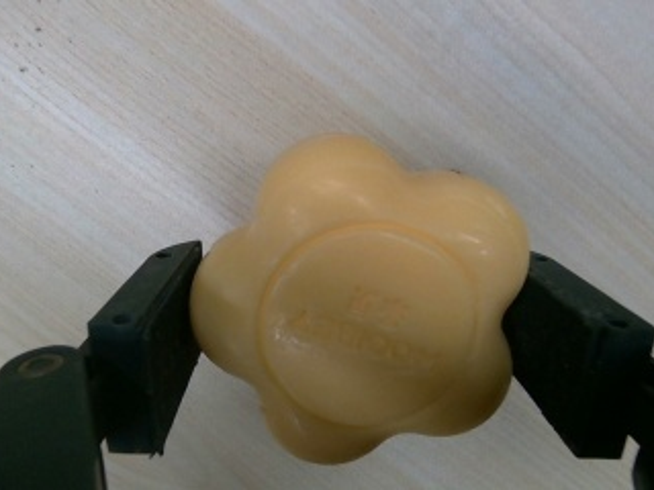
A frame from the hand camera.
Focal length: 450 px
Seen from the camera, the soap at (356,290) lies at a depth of 71 millimetres.
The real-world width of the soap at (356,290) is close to 58 millimetres.
